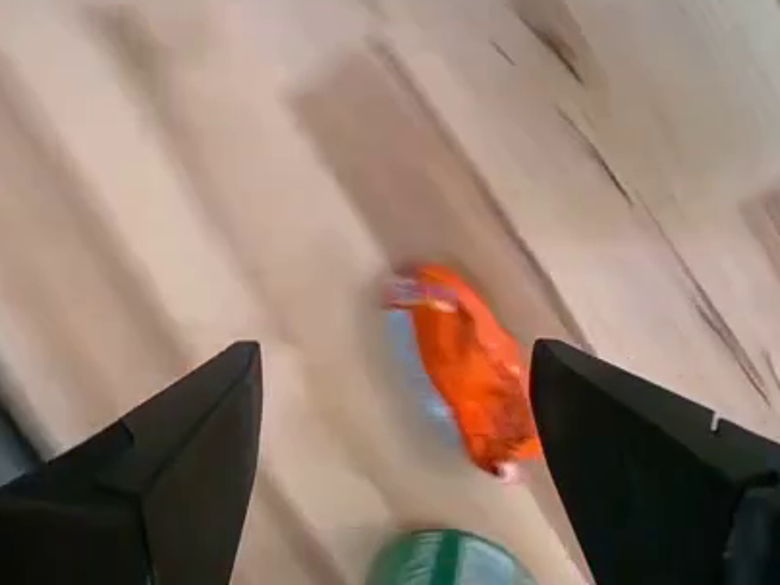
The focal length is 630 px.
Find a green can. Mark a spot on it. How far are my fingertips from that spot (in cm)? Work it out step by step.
Where the fingertips would meet: at (406, 365), depth ≈ 10.9 cm
Green can: at (439, 568), depth ≈ 21.7 cm
Ahead = object depth - fingertip depth = 21.7 - 10.9 = 10.8 cm
Right of the fingertips ≈ 2.2 cm
Down from the fingertips ≈ 8.9 cm
Total distance = √(ahead² + right² + down²) = √(10.8² + 2.2² + 8.9²) = 14.2 cm
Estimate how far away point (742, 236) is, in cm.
18.3
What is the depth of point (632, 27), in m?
0.178
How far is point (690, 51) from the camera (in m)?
0.176
